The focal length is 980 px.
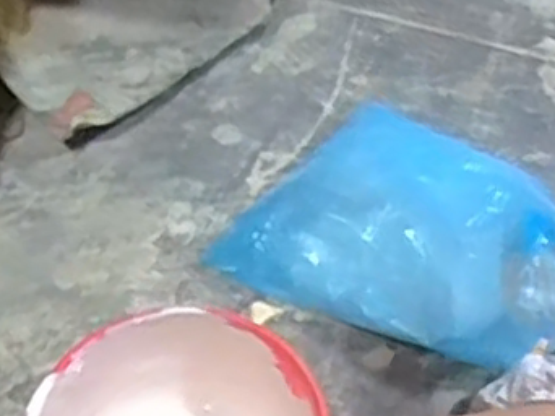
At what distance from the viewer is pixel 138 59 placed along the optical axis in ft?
2.99

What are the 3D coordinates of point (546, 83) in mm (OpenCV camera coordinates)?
(268, -124, 957)

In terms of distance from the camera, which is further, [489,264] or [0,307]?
[0,307]

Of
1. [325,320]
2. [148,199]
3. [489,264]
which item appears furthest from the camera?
[148,199]

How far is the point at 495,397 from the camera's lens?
2.326 feet

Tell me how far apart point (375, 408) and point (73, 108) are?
0.35 m

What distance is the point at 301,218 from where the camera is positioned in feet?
2.66

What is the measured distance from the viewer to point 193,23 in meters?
0.95

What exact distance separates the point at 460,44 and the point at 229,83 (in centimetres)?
24.4

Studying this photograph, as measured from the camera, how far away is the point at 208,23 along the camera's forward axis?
955 millimetres

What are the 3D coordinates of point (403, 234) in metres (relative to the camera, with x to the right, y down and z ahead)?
(0.092, 0.020, 0.712)

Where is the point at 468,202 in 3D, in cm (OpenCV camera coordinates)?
(13.9, -0.4, 70.7)

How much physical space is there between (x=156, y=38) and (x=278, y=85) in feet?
0.40

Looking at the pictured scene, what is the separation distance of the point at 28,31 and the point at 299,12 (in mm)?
275

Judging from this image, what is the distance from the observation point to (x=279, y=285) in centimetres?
79.5

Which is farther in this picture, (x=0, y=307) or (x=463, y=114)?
(x=463, y=114)

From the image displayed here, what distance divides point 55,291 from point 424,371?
0.30m

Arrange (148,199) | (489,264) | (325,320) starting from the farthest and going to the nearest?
(148,199), (325,320), (489,264)

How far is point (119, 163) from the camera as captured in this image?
881 mm

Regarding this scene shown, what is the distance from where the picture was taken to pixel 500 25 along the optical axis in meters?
1.01

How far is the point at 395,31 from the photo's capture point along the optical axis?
993 mm

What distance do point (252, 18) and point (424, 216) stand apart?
13.95 inches
